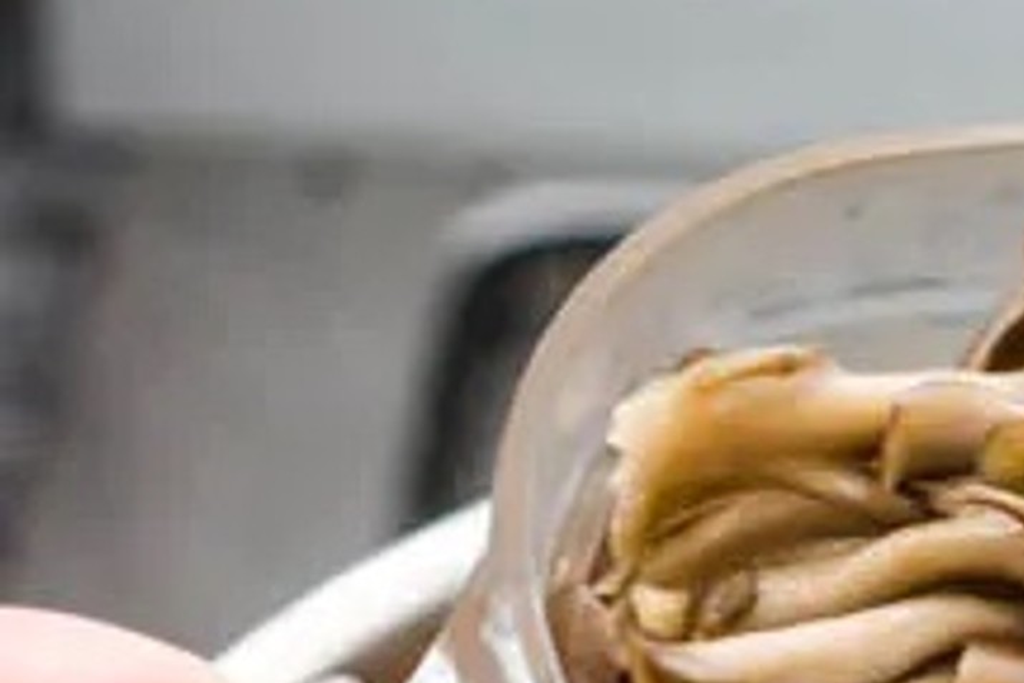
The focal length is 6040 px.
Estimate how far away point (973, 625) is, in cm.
42.0
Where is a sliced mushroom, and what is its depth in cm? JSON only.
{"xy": [739, 430], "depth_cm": 43.0}
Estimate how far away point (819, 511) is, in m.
0.433
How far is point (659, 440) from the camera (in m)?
0.429
